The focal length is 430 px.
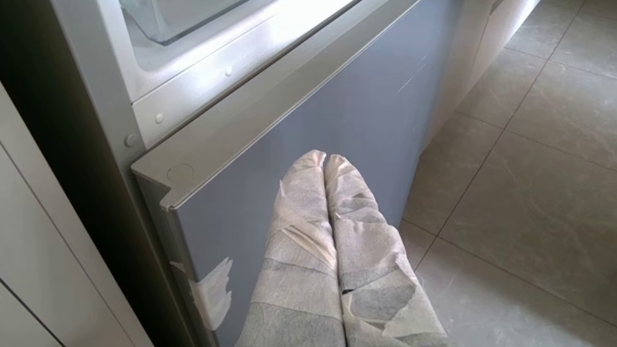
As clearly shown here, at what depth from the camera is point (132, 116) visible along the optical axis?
0.264 meters

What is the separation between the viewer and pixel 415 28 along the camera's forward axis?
55.2 centimetres

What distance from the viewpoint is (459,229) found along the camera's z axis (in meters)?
1.269

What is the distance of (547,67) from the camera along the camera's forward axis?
6.110 ft

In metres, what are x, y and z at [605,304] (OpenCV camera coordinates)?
(0.757, 0.336, 1.116)

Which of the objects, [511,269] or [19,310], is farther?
[511,269]

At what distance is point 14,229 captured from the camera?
23.4 cm

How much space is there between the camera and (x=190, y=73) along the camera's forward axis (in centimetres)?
31.2

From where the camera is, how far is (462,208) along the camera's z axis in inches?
52.18

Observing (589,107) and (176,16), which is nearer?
(176,16)

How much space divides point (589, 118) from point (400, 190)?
1.141 meters

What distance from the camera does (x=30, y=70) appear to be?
22.9 cm

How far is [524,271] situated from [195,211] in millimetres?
1134

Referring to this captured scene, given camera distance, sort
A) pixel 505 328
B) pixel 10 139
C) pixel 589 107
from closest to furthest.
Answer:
pixel 10 139 → pixel 505 328 → pixel 589 107

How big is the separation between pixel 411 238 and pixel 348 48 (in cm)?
89.6

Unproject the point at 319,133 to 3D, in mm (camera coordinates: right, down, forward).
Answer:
(9, -38, 420)

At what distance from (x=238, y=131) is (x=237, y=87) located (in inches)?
2.53

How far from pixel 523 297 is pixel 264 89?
1041 millimetres

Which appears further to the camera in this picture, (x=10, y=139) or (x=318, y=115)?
(x=318, y=115)

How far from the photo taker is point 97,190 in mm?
293

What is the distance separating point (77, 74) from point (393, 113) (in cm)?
46.7

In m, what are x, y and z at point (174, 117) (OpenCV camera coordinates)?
(-0.096, -0.040, 0.305)

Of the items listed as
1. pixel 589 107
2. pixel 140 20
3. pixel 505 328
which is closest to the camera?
pixel 140 20
